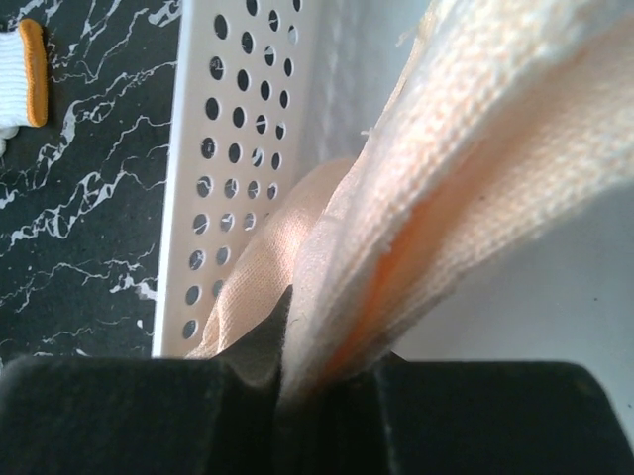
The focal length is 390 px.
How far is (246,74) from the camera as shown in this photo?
0.162 m

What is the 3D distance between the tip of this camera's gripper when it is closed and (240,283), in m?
0.037

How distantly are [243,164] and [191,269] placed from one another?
0.050m

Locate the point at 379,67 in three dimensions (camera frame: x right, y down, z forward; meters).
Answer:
(0.030, -0.084, 0.185)

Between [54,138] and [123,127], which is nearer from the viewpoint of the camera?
[123,127]

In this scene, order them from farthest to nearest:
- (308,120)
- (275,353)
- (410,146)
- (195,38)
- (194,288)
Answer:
(308,120)
(194,288)
(195,38)
(275,353)
(410,146)

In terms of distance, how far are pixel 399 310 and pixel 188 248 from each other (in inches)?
4.11

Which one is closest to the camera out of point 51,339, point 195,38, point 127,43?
point 195,38

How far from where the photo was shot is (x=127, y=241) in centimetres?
27.3

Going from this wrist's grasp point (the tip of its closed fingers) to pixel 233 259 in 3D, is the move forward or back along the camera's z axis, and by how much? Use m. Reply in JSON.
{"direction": "forward", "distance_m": 0.029}

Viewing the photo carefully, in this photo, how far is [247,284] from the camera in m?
0.169

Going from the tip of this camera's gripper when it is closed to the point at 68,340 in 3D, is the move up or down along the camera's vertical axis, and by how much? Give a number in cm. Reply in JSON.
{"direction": "down", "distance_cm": 6.1}

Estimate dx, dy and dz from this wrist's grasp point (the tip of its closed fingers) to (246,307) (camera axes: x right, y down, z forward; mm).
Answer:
(-28, 8, 16)

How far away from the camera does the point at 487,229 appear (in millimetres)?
65

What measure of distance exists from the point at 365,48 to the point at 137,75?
0.160m

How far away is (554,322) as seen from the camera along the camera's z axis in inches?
6.42

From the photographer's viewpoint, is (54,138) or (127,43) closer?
(127,43)

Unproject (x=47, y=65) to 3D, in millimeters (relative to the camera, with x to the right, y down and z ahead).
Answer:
(-207, -135, 294)

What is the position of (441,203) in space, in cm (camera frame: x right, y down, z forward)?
(2.0, -0.6, 6.3)

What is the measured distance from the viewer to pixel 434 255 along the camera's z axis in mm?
69

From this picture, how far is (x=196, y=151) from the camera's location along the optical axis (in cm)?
14.6

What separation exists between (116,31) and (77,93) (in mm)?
57

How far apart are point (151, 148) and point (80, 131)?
73mm

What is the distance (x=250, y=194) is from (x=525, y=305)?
0.132m

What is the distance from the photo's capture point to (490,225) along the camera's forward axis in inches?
2.56

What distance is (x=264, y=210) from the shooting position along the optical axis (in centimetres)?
19.2
